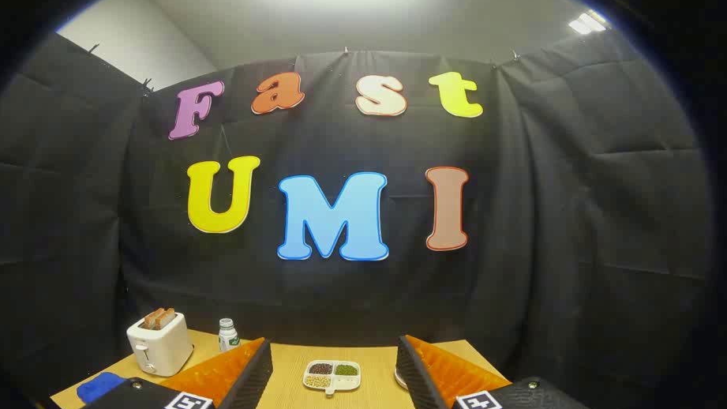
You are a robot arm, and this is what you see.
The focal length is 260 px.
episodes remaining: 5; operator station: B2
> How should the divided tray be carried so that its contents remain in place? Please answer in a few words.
Keep it level and steady.
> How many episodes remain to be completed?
There are 5 episodes remaining.
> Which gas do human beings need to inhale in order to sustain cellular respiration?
Human beings need to inhale oxygen to sustain cellular respiration.
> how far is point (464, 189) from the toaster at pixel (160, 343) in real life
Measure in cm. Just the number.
104.6
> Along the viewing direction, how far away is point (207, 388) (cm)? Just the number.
6.3
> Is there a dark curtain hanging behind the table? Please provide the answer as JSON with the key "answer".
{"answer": "yes"}
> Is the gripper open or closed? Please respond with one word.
Open
